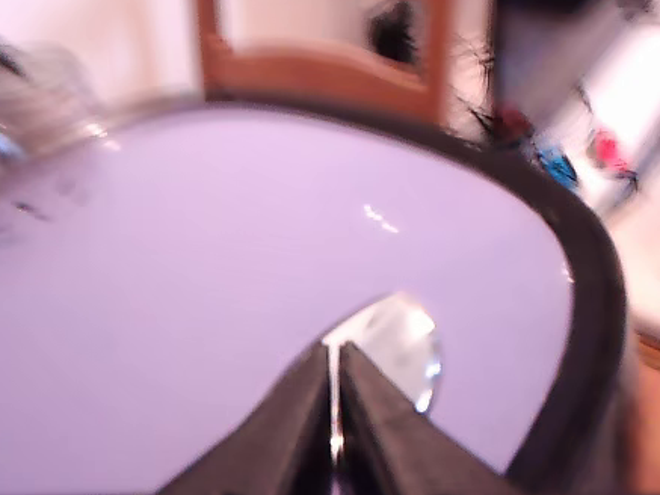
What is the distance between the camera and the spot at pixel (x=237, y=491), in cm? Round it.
8
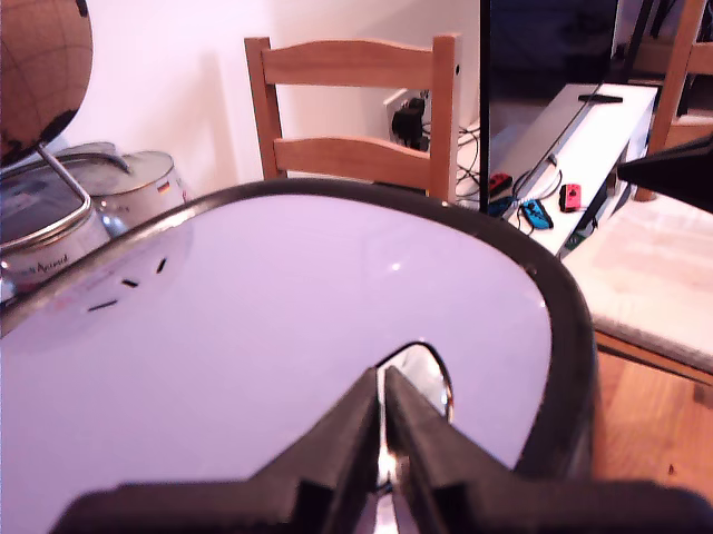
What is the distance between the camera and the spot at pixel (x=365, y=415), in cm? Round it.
10
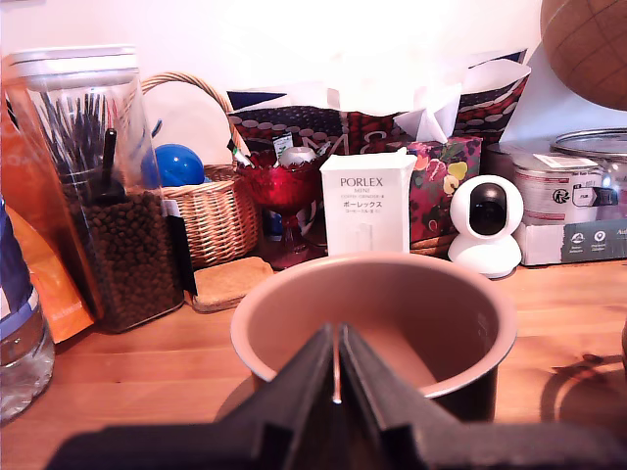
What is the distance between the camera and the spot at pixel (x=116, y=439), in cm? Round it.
6
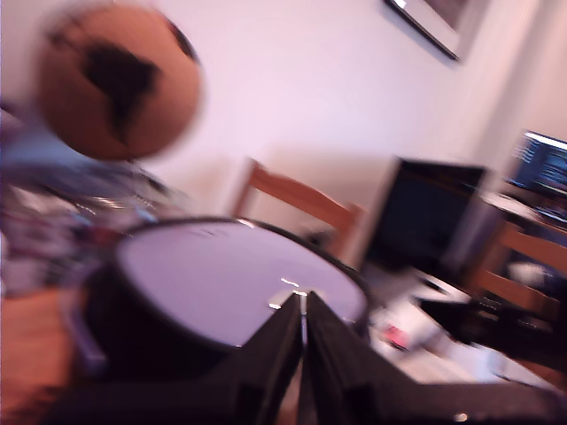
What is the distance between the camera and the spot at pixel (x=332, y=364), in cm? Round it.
9
